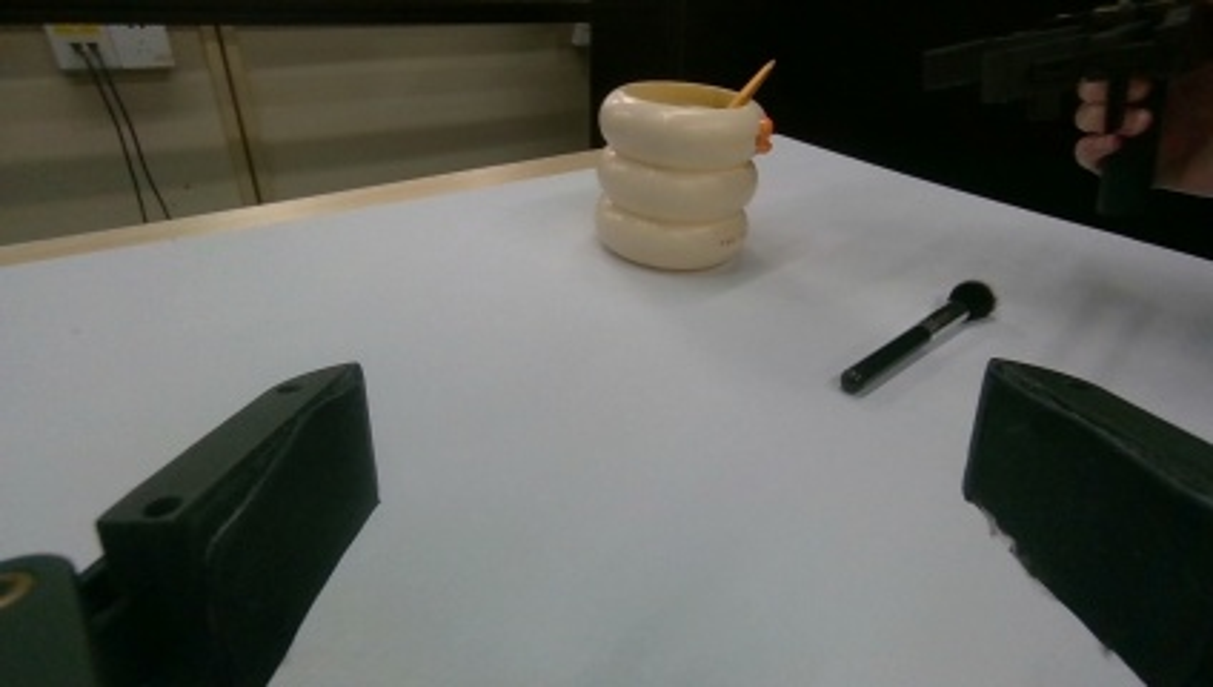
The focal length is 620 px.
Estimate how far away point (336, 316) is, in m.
0.322
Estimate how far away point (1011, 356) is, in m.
0.335
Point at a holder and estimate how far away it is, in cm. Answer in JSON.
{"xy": [679, 173], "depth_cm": 36.1}
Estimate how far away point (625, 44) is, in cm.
145.6
